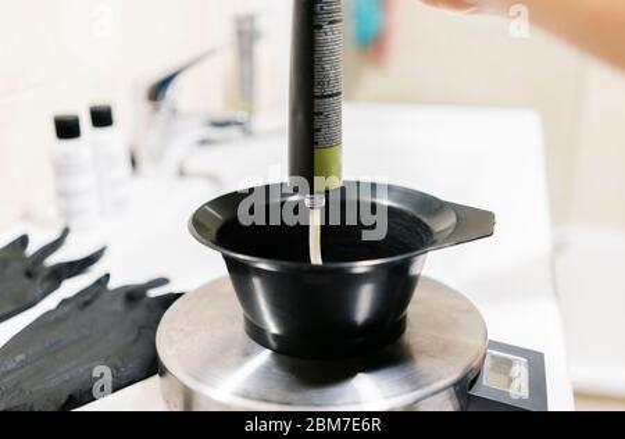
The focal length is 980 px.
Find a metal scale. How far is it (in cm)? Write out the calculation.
Location: (349, 384)
Opposite edges: (160, 356), (543, 370)
Span in the image = sqrt((543 - 160)^2 + (370 - 356)^2) = 383 px
Physical span: about 20.3 cm
Distance = focal length * physical span / span in the image = 980 * 20.3 / 383 = 51.9 cm
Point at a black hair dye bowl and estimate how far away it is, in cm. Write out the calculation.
Location: (346, 271)
Opposite edges: (229, 274), (490, 232)
Span in the image = sqrt((490 - 229)^2 + (274 - 232)^2) = 264 px
Physical span: about 14.1 cm
Distance = focal length * physical span / span in the image = 980 * 14.1 / 264 = 52.3 cm
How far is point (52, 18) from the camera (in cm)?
75.4
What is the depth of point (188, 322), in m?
0.564
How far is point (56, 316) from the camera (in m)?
0.601
